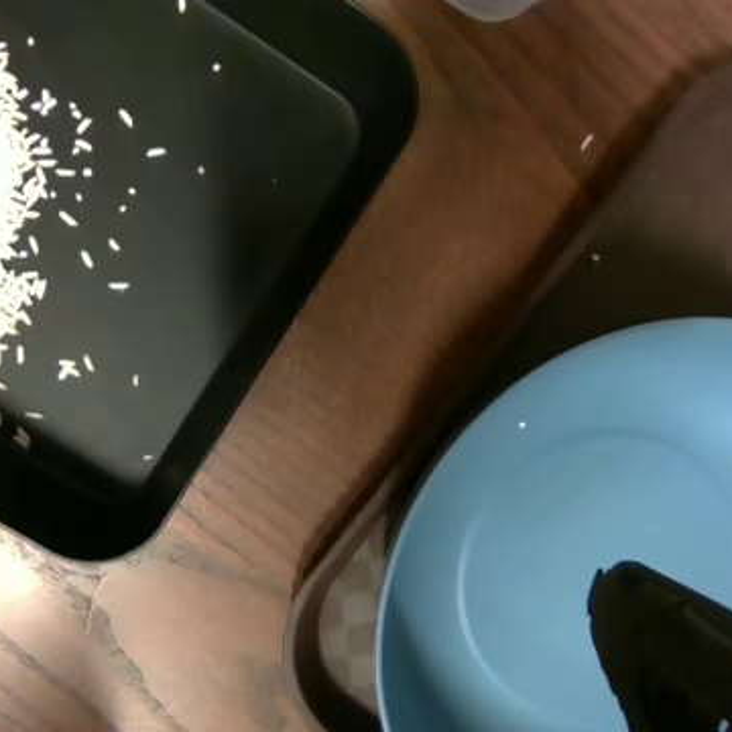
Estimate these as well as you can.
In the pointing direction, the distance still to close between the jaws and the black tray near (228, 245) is sixteen centimetres.
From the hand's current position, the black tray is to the left.
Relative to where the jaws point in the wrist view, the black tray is one centimetre up.
